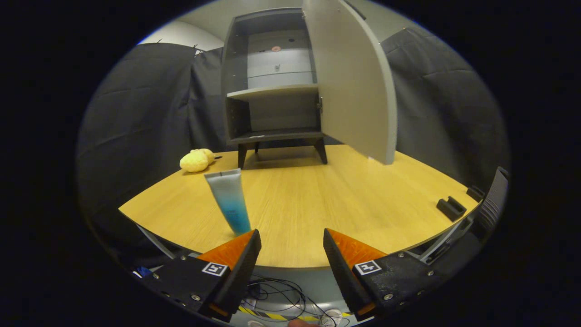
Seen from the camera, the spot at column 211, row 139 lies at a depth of 943 mm.
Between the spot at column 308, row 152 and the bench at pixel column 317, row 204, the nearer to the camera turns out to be the bench at pixel column 317, row 204.
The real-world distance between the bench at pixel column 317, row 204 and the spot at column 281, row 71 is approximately 740 mm.
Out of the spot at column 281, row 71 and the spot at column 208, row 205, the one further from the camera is the spot at column 281, row 71.
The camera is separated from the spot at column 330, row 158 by 613 mm.
